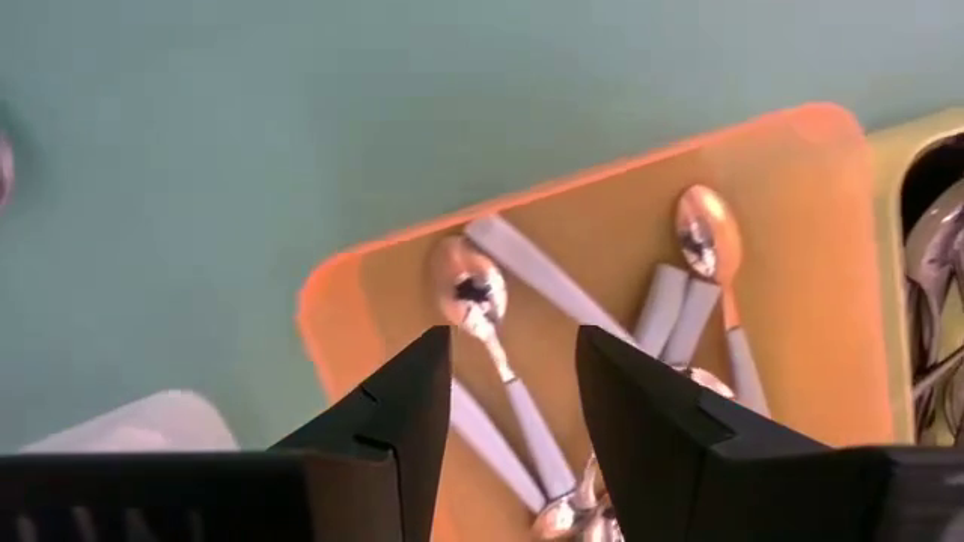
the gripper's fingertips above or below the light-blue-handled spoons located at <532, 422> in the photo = above
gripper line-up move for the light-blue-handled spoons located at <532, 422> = 14 mm right, 91 mm down
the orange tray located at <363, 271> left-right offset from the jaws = 60 mm left
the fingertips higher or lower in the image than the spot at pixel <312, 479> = higher
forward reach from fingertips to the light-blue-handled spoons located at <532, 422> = 93 mm
